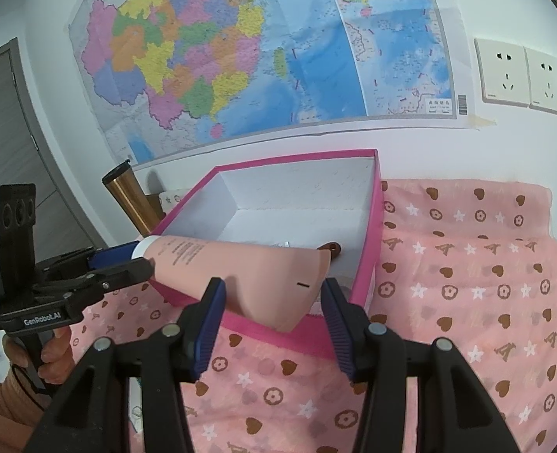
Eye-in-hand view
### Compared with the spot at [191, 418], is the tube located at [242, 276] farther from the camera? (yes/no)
no

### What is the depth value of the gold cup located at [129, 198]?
19.1 in

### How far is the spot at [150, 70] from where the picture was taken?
14.7 in

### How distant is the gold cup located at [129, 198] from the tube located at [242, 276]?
19.6 in

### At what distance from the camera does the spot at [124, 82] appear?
16.4 in

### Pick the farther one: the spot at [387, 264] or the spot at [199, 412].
the spot at [387, 264]

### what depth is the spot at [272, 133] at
14.8 in

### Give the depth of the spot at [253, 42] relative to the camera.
10.9 in

